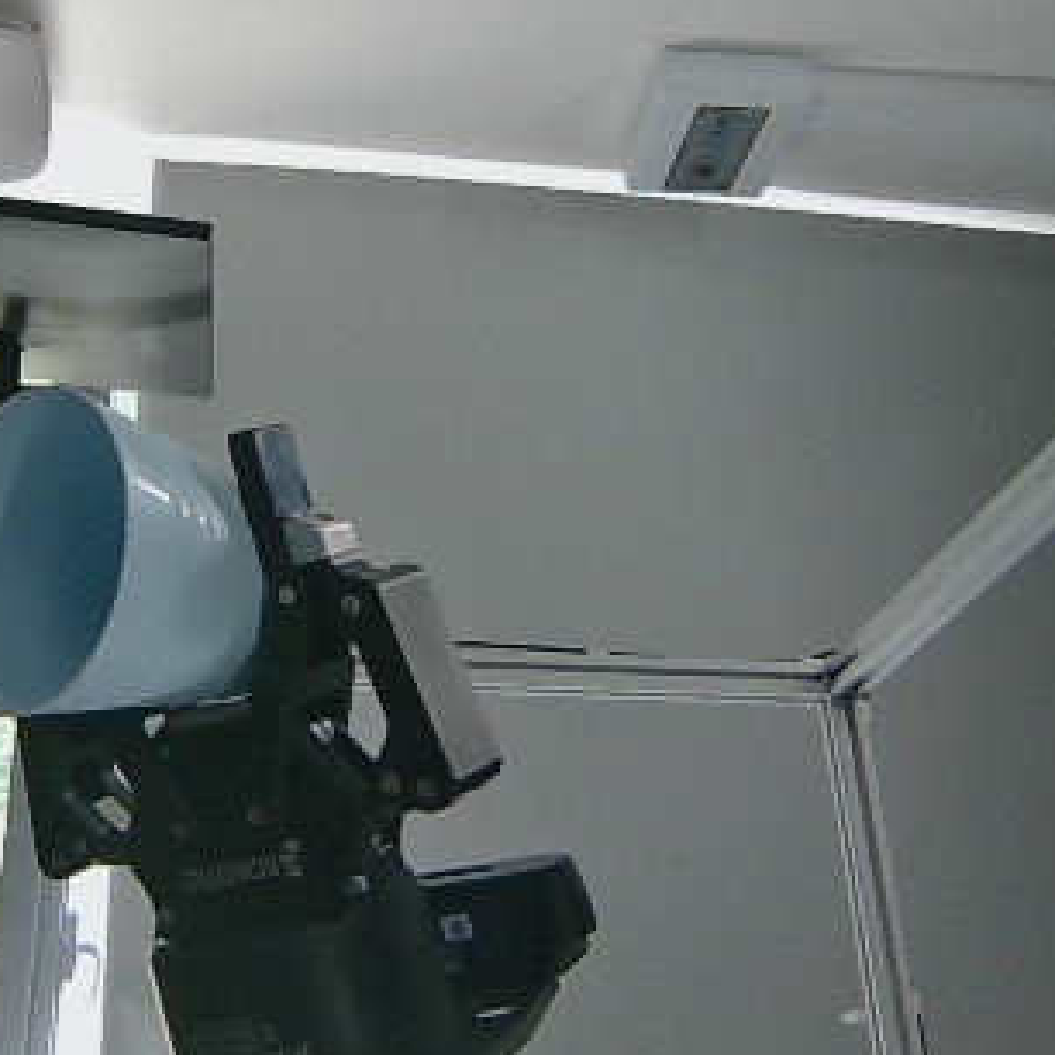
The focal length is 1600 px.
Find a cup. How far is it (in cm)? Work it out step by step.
Pixel: (118, 598)
Edges: (96, 401), (96, 708)
Apparent span = 708 - 401 = 307 px
True span ~ 8.7 cm
Distance from the camera = focal length * true span / apparent span = 1600 * 8.7 / 307 = 45.3 cm
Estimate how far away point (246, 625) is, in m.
0.460
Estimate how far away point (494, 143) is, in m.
2.852
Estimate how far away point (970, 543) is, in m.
1.138
